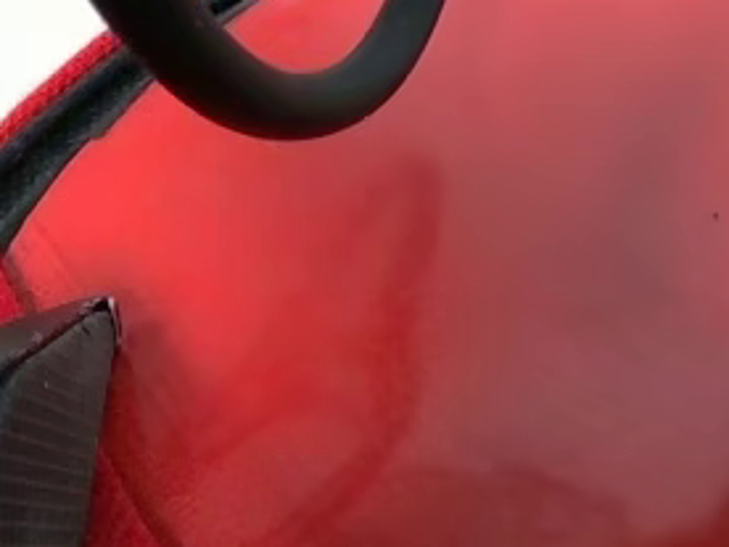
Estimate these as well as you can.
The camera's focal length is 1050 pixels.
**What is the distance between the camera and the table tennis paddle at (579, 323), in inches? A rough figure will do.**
Around 4 inches.

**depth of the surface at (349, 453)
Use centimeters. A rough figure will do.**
10 centimeters or so.

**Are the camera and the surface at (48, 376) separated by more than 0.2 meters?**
No

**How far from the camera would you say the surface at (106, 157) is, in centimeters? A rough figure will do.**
About 11 centimeters from the camera.

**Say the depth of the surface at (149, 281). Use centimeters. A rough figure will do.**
The camera is 10 centimeters from the surface at (149, 281).

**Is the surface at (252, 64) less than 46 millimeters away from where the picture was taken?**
No

